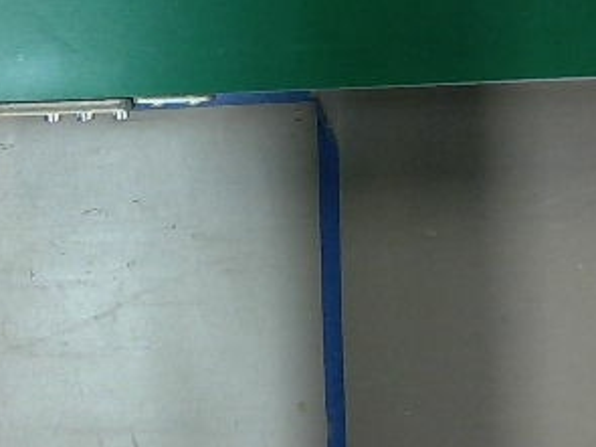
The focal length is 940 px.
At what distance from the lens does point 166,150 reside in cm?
45.7

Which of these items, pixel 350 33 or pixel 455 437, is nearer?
pixel 350 33

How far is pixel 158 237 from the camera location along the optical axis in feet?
1.538

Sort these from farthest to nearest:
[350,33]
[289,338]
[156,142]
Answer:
1. [289,338]
2. [156,142]
3. [350,33]

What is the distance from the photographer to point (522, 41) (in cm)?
38.4

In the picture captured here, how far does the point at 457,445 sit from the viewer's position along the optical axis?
1.655ft

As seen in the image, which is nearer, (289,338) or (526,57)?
(526,57)

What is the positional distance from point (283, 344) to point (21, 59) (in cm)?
20.0

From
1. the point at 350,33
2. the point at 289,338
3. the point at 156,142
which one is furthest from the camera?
the point at 289,338

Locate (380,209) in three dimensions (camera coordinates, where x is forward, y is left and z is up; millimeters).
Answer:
(470, -41, 7)

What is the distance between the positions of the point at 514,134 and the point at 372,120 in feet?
0.230

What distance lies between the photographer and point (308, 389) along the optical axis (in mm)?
493

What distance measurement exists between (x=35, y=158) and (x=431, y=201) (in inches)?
7.75

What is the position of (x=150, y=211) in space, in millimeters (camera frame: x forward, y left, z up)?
(465, 73, 6)

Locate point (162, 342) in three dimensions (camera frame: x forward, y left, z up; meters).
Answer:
(0.483, 0.069, -0.061)

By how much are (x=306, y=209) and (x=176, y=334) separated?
93 mm

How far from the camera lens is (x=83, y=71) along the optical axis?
379mm

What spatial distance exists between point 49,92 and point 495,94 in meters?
0.214

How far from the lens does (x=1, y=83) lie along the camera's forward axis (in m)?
0.378

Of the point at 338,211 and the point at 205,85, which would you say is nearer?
the point at 205,85

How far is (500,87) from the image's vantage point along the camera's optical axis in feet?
1.497

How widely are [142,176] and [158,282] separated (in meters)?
0.055

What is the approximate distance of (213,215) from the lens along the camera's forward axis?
0.467m
